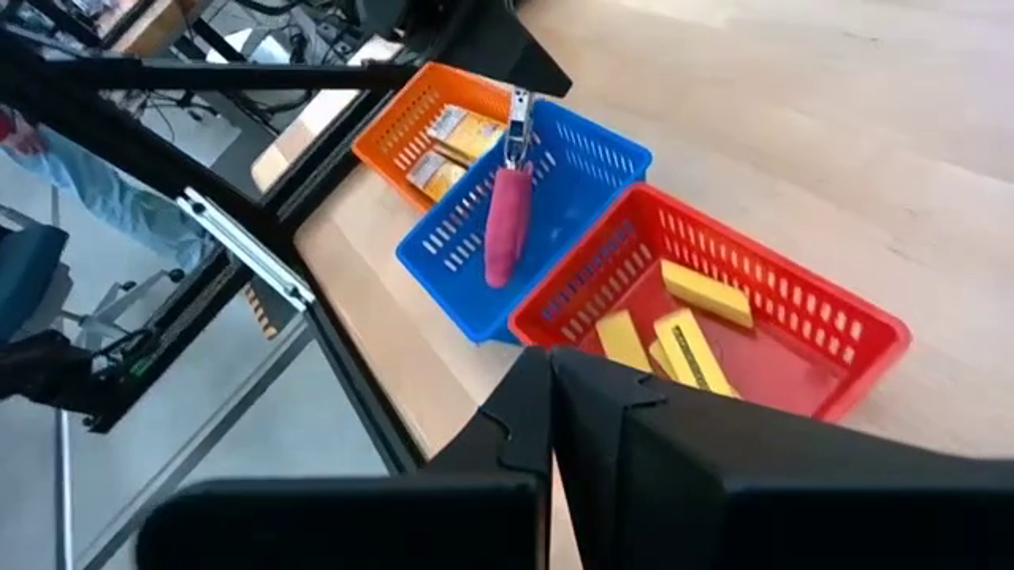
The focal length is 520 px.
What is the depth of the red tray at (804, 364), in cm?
24.4
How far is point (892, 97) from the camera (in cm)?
30.3
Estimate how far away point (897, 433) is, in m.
0.231
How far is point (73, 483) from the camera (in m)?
2.049
